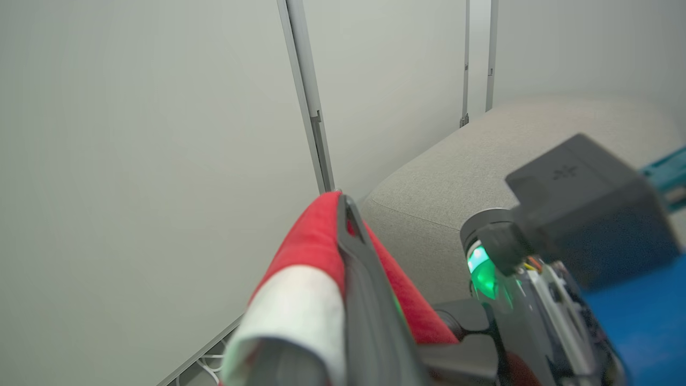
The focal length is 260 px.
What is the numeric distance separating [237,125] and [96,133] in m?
0.241

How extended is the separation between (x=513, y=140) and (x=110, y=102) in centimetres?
83.7

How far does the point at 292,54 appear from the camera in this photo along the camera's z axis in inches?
25.49

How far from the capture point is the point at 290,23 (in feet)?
2.082

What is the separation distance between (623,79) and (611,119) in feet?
1.874

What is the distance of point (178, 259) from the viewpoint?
0.534 m

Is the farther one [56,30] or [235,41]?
[235,41]

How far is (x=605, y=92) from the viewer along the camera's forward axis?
3.434 ft

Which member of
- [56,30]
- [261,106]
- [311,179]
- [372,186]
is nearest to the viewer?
[56,30]

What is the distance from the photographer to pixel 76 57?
1.217ft

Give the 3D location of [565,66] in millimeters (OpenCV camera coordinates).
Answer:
(992, -528, 1118)

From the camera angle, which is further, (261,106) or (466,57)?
(466,57)

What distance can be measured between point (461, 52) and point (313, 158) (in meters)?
1.098

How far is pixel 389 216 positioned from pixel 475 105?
129.4 centimetres

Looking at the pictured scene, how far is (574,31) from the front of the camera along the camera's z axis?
40.92 inches

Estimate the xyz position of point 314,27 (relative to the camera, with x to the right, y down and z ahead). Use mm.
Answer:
(-70, -413, 675)

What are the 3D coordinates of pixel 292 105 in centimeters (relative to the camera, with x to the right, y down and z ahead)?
(-12.7, -20.6, 67.4)

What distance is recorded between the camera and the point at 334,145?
2.678 ft

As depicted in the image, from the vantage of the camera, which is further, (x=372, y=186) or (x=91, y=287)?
(x=372, y=186)

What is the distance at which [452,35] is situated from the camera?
1.237 metres

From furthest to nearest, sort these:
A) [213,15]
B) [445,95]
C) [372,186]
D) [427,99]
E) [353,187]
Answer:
1. [445,95]
2. [427,99]
3. [372,186]
4. [353,187]
5. [213,15]

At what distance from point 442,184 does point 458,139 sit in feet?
0.913

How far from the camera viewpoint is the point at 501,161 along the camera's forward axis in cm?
55.4
